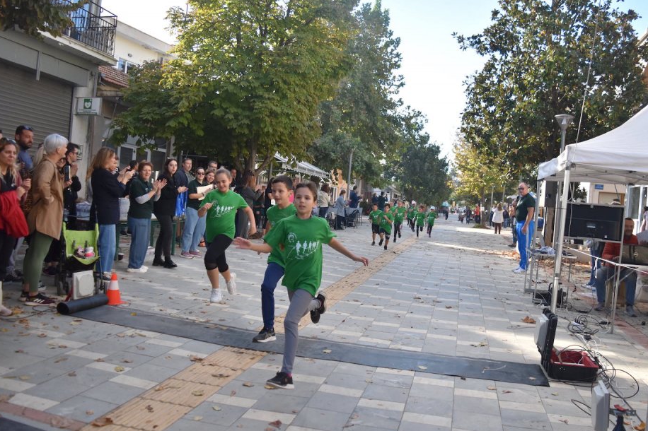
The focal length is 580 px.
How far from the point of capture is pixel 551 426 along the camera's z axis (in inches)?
167

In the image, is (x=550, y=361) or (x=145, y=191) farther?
(x=145, y=191)

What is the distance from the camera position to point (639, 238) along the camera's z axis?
10.9m

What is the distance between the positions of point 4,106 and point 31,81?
1.17m

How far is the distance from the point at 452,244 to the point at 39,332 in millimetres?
20780

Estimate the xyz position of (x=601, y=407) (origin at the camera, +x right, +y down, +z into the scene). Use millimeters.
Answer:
(1777, 1229, 3691)

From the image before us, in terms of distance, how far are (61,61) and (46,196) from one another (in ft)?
35.8

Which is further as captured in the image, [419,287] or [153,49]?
[153,49]

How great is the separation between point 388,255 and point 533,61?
8.74 meters

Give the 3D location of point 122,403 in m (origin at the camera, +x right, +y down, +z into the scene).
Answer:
(-1.45, 1.35, 4.21)

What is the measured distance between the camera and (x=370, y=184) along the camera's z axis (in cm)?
4127

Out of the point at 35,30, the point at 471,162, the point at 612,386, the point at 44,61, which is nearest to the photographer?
the point at 612,386

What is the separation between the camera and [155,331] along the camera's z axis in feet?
20.2

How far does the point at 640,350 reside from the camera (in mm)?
6939

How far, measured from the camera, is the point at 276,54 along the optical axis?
52.8 feet

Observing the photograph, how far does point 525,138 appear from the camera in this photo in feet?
67.7

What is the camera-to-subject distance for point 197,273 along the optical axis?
10.1 meters

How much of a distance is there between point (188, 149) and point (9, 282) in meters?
10.2

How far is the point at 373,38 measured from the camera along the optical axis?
134ft

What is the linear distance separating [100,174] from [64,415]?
14.9ft

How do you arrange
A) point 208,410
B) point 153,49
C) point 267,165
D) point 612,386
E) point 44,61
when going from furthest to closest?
1. point 153,49
2. point 267,165
3. point 44,61
4. point 612,386
5. point 208,410

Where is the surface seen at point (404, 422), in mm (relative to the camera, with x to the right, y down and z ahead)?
(579, 1490, 4178)

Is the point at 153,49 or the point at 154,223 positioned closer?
the point at 154,223
